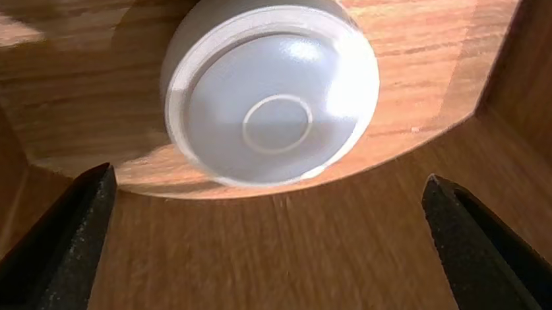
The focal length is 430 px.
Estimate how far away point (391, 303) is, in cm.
20.5
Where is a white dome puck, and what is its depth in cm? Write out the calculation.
Location: (270, 85)
Opposite edges: (181, 152), (348, 14)
Span in the image = √((348 - 181)² + (152 - 14)²) = 217 px
Actual span ≈ 7.6 cm
Distance from the camera = focal length · actual span / span in the image = 430 · 7.6 / 217 = 15.1 cm
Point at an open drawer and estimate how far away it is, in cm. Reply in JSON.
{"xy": [223, 271], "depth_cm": 22.7}
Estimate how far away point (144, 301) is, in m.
0.204
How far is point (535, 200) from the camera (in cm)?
19.9
